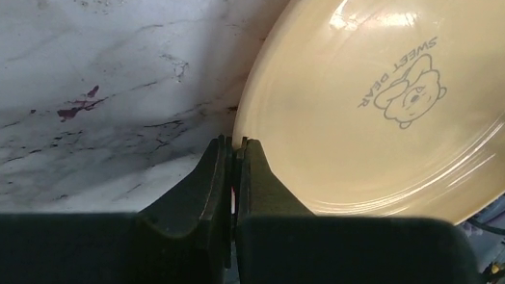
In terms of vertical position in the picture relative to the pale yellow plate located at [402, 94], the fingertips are further down.
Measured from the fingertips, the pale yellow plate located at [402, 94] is 8 centimetres away.
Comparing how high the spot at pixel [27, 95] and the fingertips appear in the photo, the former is higher.
